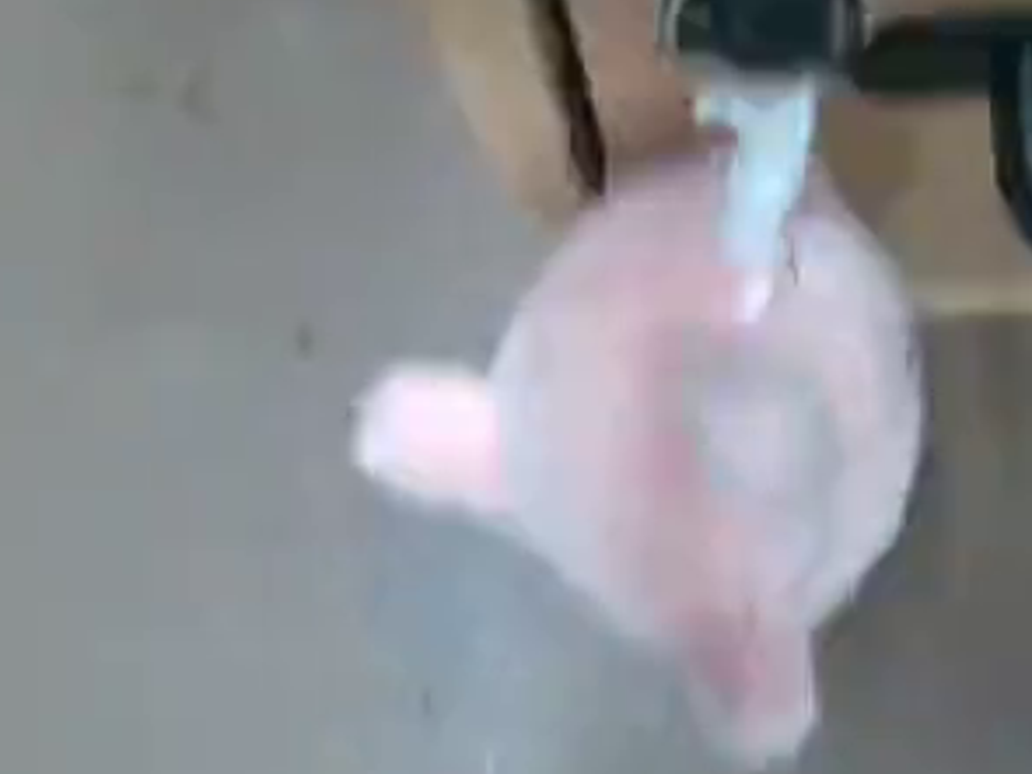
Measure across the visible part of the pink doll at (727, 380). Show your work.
Physical size ≈ 7.1 cm
Edges: (571, 585), (852, 219)
Size in pixels = √((852 − 571)² + (585 − 219)²) = 461 px
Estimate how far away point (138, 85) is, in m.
0.459
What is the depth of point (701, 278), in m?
0.187
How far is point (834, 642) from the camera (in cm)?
43.3
